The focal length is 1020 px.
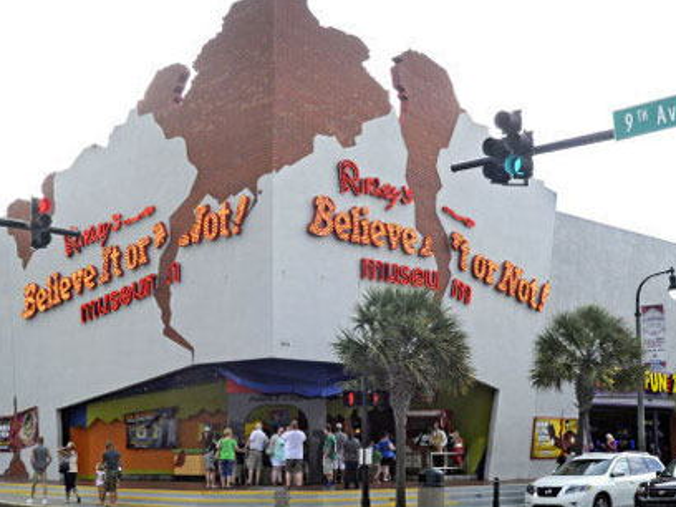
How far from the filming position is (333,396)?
98.0 feet

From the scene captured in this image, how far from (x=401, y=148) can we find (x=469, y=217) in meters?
3.79

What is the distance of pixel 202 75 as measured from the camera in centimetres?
3044

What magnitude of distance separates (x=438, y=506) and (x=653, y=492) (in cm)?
467

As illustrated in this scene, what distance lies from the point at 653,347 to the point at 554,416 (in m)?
7.39

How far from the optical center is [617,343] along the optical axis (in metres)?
30.9

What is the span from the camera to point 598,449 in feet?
128

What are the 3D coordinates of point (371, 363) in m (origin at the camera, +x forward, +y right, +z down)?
(24.70, 0.82, 2.67)

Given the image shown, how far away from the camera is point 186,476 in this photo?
100ft

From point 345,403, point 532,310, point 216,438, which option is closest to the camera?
point 345,403

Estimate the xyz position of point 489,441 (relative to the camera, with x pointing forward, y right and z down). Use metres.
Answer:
(33.88, 5.04, 6.25)

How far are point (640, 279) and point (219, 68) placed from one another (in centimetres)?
2129

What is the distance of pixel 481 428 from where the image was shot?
34.5m

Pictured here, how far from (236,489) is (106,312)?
8.73m

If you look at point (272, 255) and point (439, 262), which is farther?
point (439, 262)

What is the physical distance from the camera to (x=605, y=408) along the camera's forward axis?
4190 centimetres

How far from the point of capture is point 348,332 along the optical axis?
27590mm

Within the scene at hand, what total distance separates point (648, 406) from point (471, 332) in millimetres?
13280

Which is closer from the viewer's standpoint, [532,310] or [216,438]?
[216,438]

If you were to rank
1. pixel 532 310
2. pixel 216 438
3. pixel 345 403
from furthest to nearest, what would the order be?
pixel 532 310 → pixel 216 438 → pixel 345 403

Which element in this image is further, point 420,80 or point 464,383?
point 420,80

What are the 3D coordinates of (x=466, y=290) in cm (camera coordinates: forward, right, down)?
(3302, 416, 121)

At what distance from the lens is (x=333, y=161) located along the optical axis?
29202 mm
